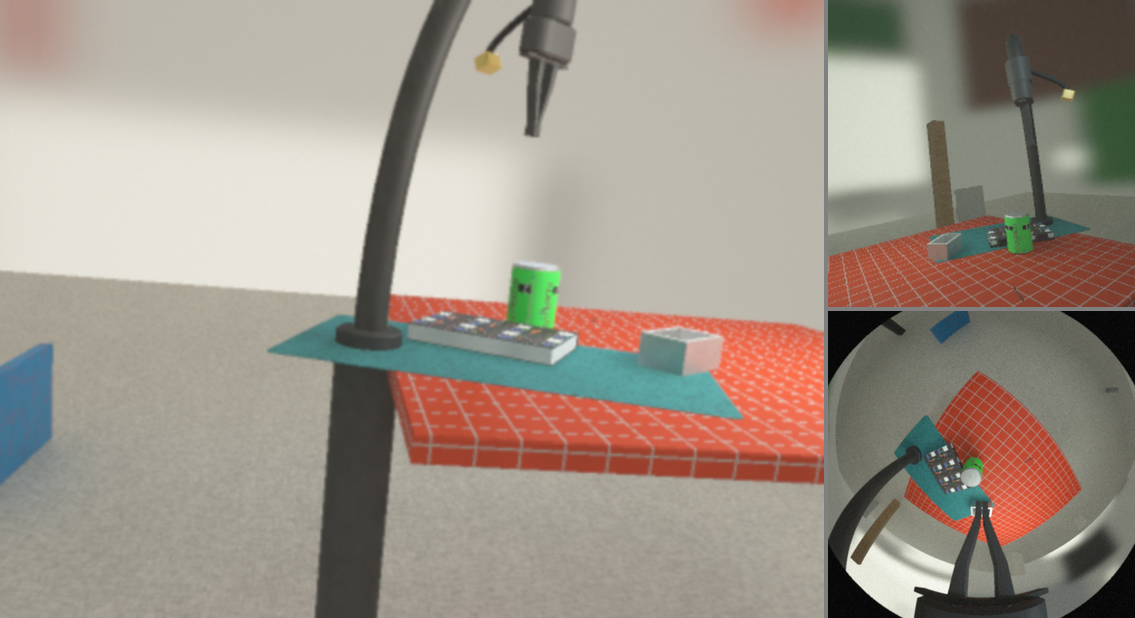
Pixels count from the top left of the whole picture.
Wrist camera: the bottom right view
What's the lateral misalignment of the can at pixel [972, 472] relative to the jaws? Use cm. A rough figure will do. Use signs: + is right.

-3

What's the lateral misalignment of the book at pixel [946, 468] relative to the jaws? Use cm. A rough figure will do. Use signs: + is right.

-15

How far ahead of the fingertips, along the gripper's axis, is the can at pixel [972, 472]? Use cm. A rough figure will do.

20

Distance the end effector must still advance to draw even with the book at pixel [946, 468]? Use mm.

284

